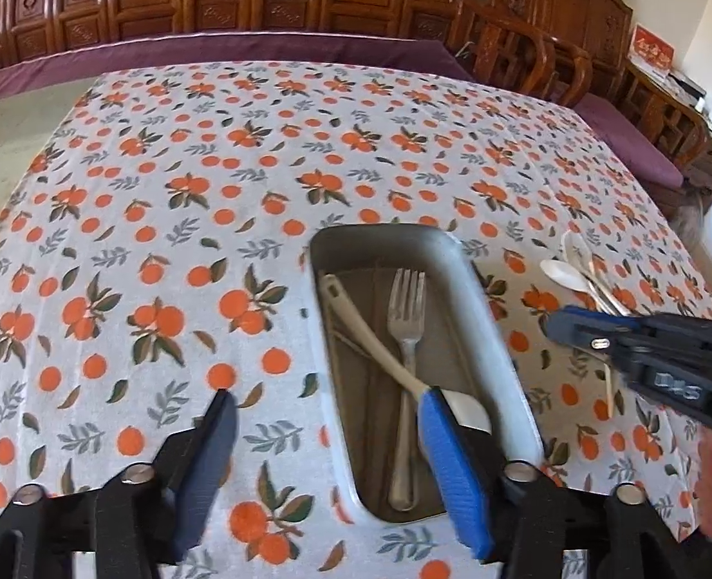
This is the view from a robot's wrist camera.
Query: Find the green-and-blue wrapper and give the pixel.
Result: Not in the image.
Query: Need the farther of the orange-print tablecloth at (x=125, y=258) and the point at (x=347, y=509) from the camera.
Result: orange-print tablecloth at (x=125, y=258)
Query: quick check: the point at (x=474, y=196) or the grey oblong metal tray at (x=497, y=347) closer to cam?
Result: grey oblong metal tray at (x=497, y=347)
Query: Say which is nearer to the lens: the silver metal fork or the point at (x=204, y=96).
Result: silver metal fork
